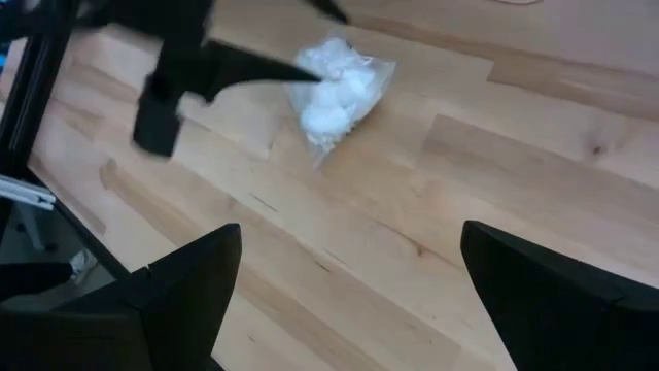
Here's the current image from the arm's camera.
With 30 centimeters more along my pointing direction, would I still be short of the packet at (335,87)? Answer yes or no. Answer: No.
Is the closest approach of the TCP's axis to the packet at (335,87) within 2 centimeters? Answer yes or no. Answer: No.
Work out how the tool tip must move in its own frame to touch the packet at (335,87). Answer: Left 0.6 centimeters, up 3.7 centimeters and forward 15.7 centimeters.
